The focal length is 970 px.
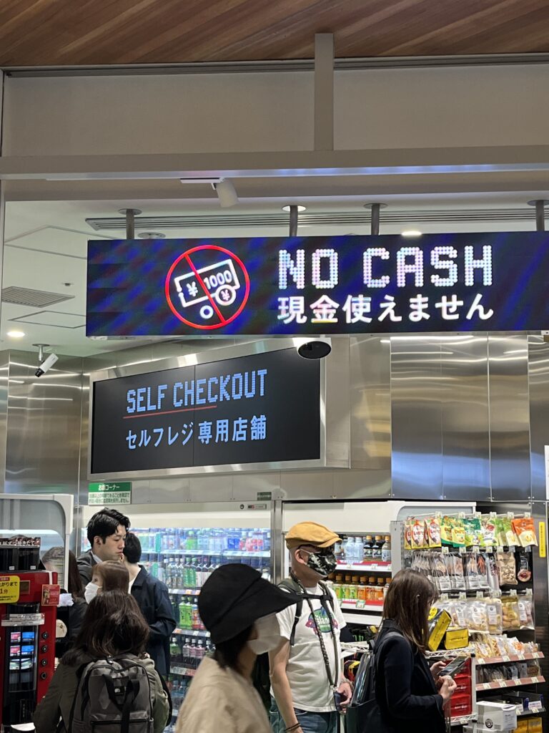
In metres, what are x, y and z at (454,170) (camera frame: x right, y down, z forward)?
(0.69, -0.75, 3.69)

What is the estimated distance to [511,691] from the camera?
25.0ft

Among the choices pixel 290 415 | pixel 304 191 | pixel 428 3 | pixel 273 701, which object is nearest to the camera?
pixel 428 3

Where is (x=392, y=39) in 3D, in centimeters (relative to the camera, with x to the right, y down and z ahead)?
(48, -134, 395)

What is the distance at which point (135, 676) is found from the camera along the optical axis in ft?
13.8

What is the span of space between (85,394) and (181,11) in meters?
7.76

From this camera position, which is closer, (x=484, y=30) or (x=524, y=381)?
(x=484, y=30)

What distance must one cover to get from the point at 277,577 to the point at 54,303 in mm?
2861

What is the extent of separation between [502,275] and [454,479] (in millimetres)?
4349

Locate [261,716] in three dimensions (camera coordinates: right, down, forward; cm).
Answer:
(-3, 91, 251)

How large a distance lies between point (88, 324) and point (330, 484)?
4.02m

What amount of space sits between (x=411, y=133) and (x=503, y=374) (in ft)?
15.2

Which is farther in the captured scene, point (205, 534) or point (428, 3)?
point (205, 534)

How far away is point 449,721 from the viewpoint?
5.55 meters

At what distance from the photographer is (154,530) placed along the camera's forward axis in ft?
30.4

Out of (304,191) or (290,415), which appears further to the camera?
(290,415)

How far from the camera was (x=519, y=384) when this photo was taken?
847cm

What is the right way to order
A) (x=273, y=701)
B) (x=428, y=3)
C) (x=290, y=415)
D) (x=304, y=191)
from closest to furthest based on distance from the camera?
1. (x=428, y=3)
2. (x=304, y=191)
3. (x=273, y=701)
4. (x=290, y=415)

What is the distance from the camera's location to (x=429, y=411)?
793 centimetres

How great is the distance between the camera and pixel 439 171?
12.2 feet

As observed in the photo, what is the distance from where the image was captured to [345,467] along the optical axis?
7.52 meters

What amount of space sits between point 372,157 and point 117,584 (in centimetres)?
300

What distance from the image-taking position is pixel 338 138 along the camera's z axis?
4.21 meters
